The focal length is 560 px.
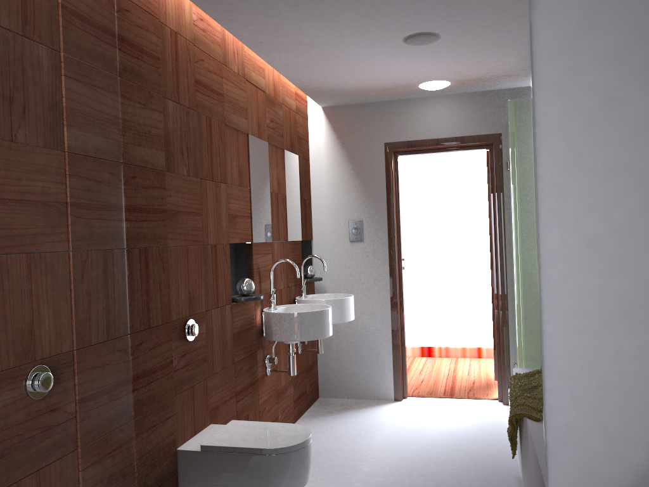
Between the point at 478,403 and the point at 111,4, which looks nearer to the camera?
the point at 478,403

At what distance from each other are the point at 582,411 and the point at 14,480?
1656 millimetres

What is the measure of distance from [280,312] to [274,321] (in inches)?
1.6

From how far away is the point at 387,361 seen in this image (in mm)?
1839

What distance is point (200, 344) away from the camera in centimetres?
201

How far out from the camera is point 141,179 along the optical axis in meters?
2.06

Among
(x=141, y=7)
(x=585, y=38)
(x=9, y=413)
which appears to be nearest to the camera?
(x=9, y=413)

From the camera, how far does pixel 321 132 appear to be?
1.88 meters

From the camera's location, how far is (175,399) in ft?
6.70

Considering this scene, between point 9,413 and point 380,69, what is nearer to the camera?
point 9,413

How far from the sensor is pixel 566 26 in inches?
66.9

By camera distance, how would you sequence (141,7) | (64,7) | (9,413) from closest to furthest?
(9,413) → (64,7) → (141,7)

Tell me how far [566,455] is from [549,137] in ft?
3.20

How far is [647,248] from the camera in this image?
1.65 m

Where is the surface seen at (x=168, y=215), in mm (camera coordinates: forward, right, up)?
(2036, -564, 102)

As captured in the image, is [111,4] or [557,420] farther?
[111,4]

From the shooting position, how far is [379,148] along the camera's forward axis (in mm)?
1833

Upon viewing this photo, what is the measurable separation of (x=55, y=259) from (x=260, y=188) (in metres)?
0.69

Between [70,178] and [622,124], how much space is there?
1711mm

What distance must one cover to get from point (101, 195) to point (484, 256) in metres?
1.31

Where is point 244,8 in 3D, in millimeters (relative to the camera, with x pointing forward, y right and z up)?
(1946, -275, 813)

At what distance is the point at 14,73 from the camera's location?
161 centimetres

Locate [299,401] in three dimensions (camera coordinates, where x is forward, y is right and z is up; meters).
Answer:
(1.92, -0.09, -0.54)
